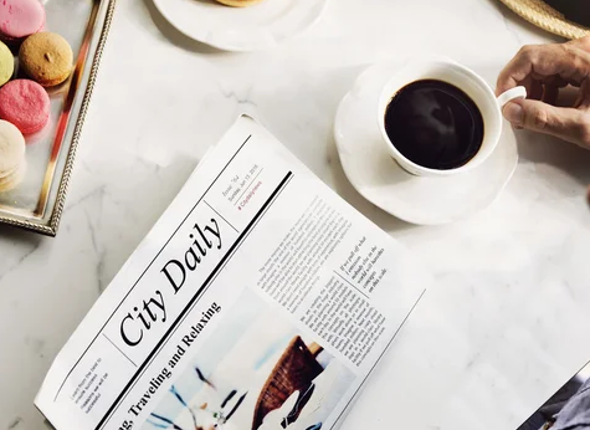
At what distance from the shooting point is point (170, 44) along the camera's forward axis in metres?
0.70

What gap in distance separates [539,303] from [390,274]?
152 millimetres

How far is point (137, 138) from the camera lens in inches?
26.8

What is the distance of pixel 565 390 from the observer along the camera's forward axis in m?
0.79

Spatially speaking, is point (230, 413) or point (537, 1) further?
point (537, 1)

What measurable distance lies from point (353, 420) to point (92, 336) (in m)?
0.24

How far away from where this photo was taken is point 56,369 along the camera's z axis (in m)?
0.58

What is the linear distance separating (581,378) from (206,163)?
1.67 feet

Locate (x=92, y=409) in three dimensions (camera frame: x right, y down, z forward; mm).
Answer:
(-170, 163, 586)

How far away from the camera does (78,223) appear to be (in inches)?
25.9

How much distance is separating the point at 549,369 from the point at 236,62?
0.43 metres

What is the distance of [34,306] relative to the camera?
0.63 metres

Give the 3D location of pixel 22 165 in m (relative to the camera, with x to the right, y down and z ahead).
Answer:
(-0.25, -0.04, 0.64)

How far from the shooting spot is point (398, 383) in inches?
25.3

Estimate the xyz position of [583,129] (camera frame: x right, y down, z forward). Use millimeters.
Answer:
(280, -83, 673)

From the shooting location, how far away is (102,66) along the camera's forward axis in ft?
2.27

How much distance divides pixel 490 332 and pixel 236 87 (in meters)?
0.34

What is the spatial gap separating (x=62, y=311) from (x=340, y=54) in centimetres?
37

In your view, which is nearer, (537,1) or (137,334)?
(137,334)

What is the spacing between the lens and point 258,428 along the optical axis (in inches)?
24.0
